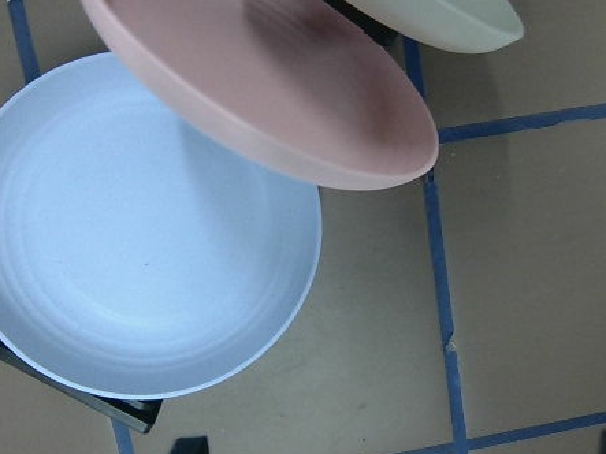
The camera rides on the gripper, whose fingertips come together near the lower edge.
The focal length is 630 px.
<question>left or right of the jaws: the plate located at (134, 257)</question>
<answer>Left, no doubt.</answer>
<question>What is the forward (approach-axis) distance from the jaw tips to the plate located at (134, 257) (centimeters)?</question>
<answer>The plate located at (134, 257) is 23 cm ahead.</answer>
